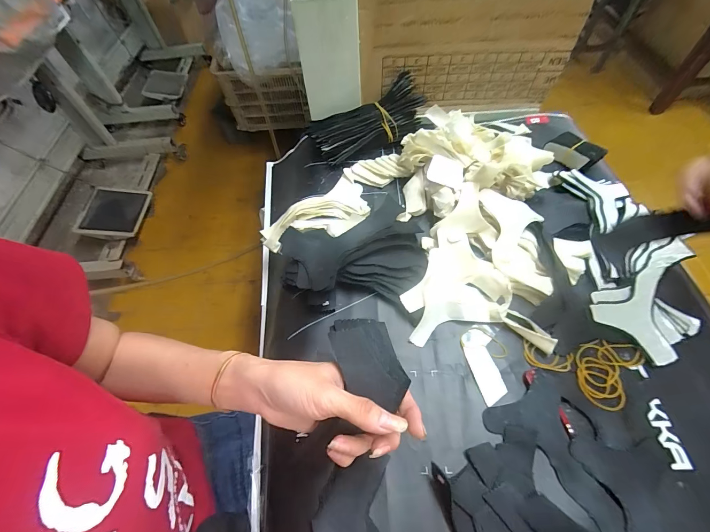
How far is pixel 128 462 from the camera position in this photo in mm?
209

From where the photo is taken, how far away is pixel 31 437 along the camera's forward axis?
16.9cm

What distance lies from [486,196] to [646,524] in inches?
14.35

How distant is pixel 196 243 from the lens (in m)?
1.400

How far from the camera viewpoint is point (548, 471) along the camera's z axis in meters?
0.304

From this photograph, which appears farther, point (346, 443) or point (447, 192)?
point (447, 192)

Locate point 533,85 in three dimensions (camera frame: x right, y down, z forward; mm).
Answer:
(324, -328, 570)

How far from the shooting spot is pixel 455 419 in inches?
13.36

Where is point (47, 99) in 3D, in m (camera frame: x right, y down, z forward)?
(-1.026, -0.557, 1.047)

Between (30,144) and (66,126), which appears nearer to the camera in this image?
(30,144)

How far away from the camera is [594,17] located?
1.614 metres

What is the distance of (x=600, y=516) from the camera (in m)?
0.284

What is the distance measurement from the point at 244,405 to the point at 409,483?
182 mm

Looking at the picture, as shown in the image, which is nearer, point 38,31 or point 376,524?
point 376,524

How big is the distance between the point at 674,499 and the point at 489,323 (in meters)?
0.217

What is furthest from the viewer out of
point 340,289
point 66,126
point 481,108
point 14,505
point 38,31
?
point 66,126

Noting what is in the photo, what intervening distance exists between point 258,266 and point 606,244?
119.5cm

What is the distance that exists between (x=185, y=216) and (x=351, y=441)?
1.534 m

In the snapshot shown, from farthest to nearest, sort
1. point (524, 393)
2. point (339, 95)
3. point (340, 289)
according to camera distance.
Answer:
1. point (339, 95)
2. point (340, 289)
3. point (524, 393)

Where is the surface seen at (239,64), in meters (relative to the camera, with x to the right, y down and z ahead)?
(-0.429, -0.749, 1.165)

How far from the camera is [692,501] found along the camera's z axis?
0.292 m

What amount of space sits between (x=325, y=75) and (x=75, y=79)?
1.637 meters

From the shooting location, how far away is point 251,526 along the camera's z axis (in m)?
0.372
